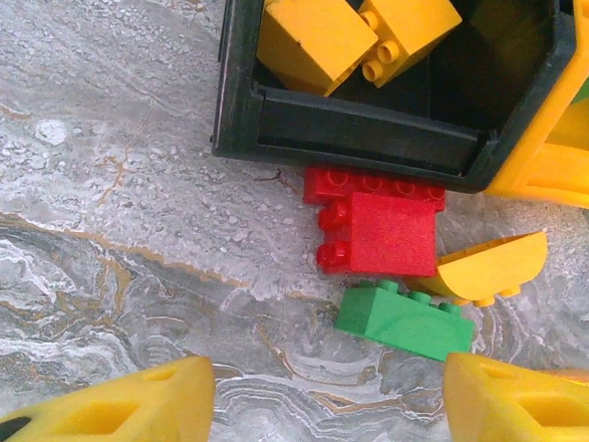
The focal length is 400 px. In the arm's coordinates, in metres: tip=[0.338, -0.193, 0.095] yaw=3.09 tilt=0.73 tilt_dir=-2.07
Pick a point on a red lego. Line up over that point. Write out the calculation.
Red lego: pixel (377, 235)
Spot straight below the gripper: (259, 347)
Error right in the picture ≈ 0.040 m
Error up in the picture ≈ 0.044 m
Picture right, in the arm's axes = (cos(yaw), sin(yaw)) = (cos(3.09), sin(3.09)) = (-0.999, 0.052)
Picture up, in the arm's axes = (-sin(yaw), cos(yaw)) = (-0.052, -0.999)
Move = error right · picture right + error up · picture up = 0.040 · (-0.999, 0.052) + 0.044 · (-0.052, -0.999) = (-0.042, -0.042) m
New position = tip + move = (0.338, -0.193) + (-0.042, -0.042) = (0.296, -0.235) m
Distance to move = √((-0.042)² + (-0.042)²) = 0.059 m
Lined up to begin with (within 0.02 m)? 0.059 ≥ 0.02, so no
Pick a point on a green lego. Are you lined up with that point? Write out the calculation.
Green lego: pixel (377, 313)
Spot straight below the gripper: (259, 347)
Error right in the picture ≈ 0.039 m
Error up in the picture ≈ 0.013 m
Picture right, in the arm's axes = (cos(yaw), sin(yaw)) = (cos(3.09), sin(3.09)) = (-0.999, 0.052)
Picture up, in the arm's axes = (-sin(yaw), cos(yaw)) = (-0.052, -0.999)
Move = error right · picture right + error up · picture up = 0.039 · (-0.999, 0.052) + 0.013 · (-0.052, -0.999) = (-0.040, -0.011) m
New position = tip + move = (0.338, -0.193) + (-0.040, -0.011) = (0.298, -0.204) m
Distance to move = √((-0.040)² + (-0.011)²) = 0.041 m
Lined up (within 0.02 m)? 0.041 ≥ 0.02, so no
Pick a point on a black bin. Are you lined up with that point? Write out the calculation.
Black bin: pixel (444, 125)
Spot straight below the gripper: (259, 347)
Error right in the picture ≈ 0.063 m
Error up in the picture ≈ 0.087 m
Picture right, in the arm's axes = (cos(yaw), sin(yaw)) = (cos(3.09), sin(3.09)) = (-0.999, 0.052)
Picture up, in the arm's axes = (-sin(yaw), cos(yaw)) = (-0.052, -0.999)
Move = error right · picture right + error up · picture up = 0.063 · (-0.999, 0.052) + 0.087 · (-0.052, -0.999) = (-0.067, -0.084) m
New position = tip + move = (0.338, -0.193) + (-0.067, -0.084) = (0.271, -0.277) m
Distance to move = √((-0.067)² + (-0.084)²) = 0.107 m
Lined up (within 0.02 m)? 0.107 ≥ 0.02, so no
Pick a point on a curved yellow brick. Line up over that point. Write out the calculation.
Curved yellow brick: pixel (480, 272)
Spot straight below the gripper: (259, 347)
Error right in the picture ≈ 0.089 m
Error up in the picture ≈ 0.031 m
Picture right, in the arm's axes = (cos(yaw), sin(yaw)) = (cos(3.09), sin(3.09)) = (-0.999, 0.052)
Picture up, in the arm's axes = (-sin(yaw), cos(yaw)) = (-0.052, -0.999)
Move = error right · picture right + error up · picture up = 0.089 · (-0.999, 0.052) + 0.031 · (-0.052, -0.999) = (-0.091, -0.026) m
New position = tip + move = (0.338, -0.193) + (-0.091, -0.026) = (0.247, -0.219) m
Distance to move = √((-0.091)² + (-0.026)²) = 0.095 m
Lined up to begin with (within 0.02 m)? 0.095 ≥ 0.02, so no
